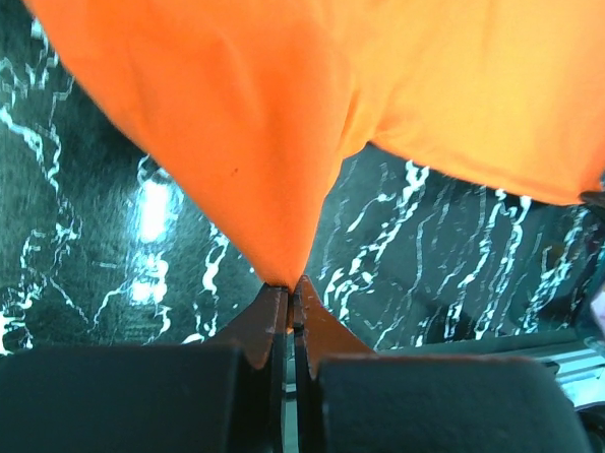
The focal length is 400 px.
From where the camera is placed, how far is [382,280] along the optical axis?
355 millimetres

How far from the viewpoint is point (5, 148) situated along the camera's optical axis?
0.625ft

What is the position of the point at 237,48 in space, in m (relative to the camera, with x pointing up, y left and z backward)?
(0.099, 0.036, -0.219)

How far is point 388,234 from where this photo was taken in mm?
340

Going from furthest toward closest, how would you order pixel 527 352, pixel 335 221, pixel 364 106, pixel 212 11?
1. pixel 527 352
2. pixel 335 221
3. pixel 364 106
4. pixel 212 11

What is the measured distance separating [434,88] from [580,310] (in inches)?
18.77

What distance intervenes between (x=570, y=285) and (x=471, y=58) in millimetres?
398

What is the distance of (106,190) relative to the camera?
21.9 cm

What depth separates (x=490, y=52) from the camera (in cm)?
32.7

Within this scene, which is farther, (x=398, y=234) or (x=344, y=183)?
(x=398, y=234)

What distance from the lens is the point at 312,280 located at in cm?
31.5

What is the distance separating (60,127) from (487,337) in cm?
48.8

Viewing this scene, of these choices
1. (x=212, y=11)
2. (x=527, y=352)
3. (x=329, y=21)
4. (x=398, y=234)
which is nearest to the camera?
(x=212, y=11)

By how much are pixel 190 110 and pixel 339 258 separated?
0.17 metres

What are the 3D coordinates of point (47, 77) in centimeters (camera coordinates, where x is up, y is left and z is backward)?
(7.2, 12.4, -18.9)

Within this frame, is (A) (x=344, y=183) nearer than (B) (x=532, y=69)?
Yes

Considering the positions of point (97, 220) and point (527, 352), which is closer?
point (97, 220)

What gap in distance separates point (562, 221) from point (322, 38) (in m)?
0.40

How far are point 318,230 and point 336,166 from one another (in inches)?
1.99

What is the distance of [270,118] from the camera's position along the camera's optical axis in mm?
220

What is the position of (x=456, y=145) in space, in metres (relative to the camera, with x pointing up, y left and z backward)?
(0.069, -0.131, -0.340)

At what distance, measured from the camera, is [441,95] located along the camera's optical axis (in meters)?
0.32

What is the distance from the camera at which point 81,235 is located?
0.722ft
